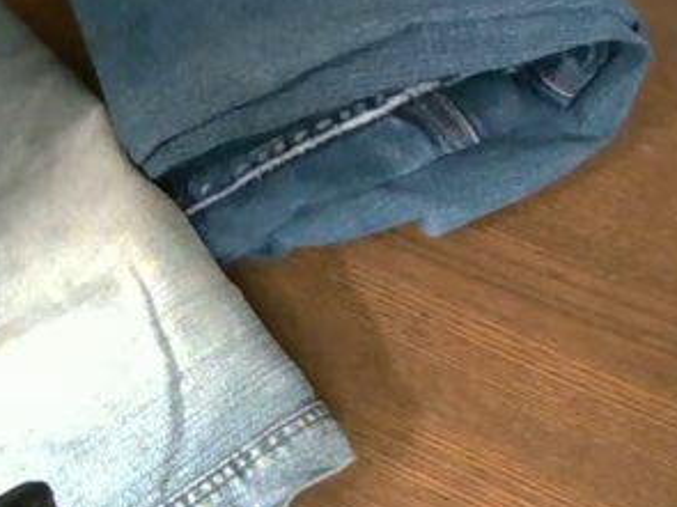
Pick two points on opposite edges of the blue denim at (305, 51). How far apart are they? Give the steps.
Physical size: about 20.6 cm
Edges: (90, 51), (648, 51)
Size in pixels = 648 - 90 = 558 px
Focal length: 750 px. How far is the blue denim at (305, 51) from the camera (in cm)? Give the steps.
Distance from the camera = focal length * physical size / size in pixels = 750 * 20.6 / 558 = 27.7 cm
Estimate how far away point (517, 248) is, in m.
0.296
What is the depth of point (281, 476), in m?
0.237
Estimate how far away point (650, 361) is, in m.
0.280
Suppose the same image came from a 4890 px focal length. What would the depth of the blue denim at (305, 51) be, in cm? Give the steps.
Distance from the camera = focal length * physical size / size in pixels = 4890 * 20.6 / 558 = 180.5 cm
